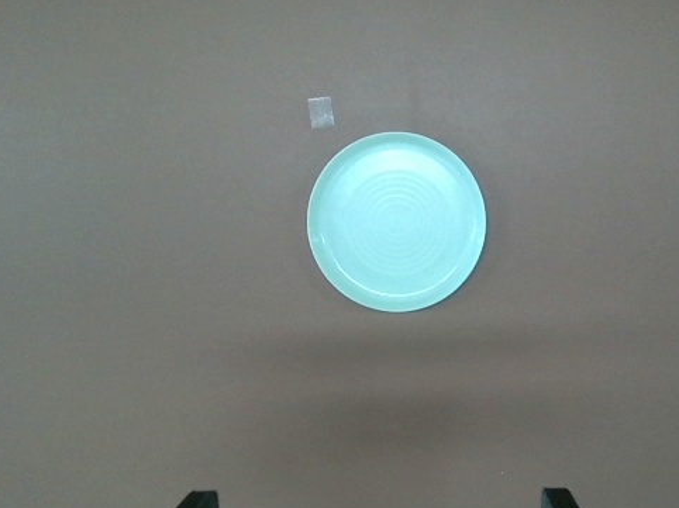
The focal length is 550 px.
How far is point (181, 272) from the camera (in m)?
0.59
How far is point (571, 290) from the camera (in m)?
0.59
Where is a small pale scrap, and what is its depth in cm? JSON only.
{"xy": [319, 106], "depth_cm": 55.9}
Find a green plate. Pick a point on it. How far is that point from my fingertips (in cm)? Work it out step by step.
Where the fingertips would meet: pixel (381, 502), depth ~ 16.4 cm
Green plate: pixel (397, 213), depth ~ 57.4 cm
Forward = object depth - fingertip depth = 57.4 - 16.4 = 41.0 cm
Right of the fingertips ~ -0.8 cm
Down from the fingertips ~ -14.9 cm
Total distance = sqrt(forward**2 + right**2 + down**2) = sqrt(41.0**2 + (-0.8)**2 + (-14.9)**2) = 43.6 cm
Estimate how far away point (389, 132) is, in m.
0.56
